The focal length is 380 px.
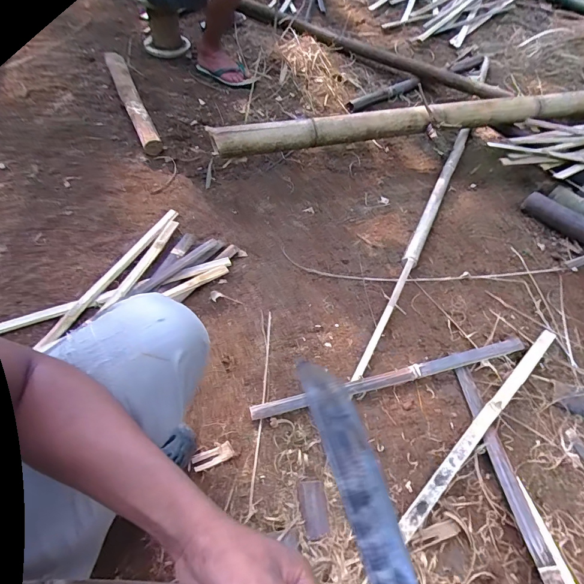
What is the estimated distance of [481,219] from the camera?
1.17 meters

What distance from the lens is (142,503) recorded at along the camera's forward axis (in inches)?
11.65

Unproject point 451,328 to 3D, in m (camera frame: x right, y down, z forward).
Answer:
(0.392, 0.090, 0.924)

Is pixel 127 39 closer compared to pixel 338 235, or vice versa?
pixel 338 235

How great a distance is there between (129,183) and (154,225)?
0.20 metres

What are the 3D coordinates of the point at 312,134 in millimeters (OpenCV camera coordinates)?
(62, -475, 1137)

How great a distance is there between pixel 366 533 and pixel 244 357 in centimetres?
61.2

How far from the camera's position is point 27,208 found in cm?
104.4

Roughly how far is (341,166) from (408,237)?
15.11 inches

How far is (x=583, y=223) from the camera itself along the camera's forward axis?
1.12 m

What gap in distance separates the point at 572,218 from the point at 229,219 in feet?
3.35

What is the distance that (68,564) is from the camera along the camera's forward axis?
39.8 cm

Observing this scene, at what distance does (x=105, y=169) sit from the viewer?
1.17 m

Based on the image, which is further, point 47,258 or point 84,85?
point 84,85

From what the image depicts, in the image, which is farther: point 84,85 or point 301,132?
point 84,85

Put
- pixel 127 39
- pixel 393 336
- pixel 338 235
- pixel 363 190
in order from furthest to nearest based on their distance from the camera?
pixel 127 39 > pixel 363 190 > pixel 338 235 > pixel 393 336

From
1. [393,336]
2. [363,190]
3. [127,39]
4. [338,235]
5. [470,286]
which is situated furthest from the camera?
[127,39]

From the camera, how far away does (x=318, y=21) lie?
185.9cm

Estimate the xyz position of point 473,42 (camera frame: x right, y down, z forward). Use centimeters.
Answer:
(91.8, -125.7, 190.2)

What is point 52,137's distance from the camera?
119.7 centimetres

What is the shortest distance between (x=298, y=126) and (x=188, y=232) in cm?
45.8

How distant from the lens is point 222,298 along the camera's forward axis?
943 mm

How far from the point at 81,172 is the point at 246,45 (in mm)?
1035
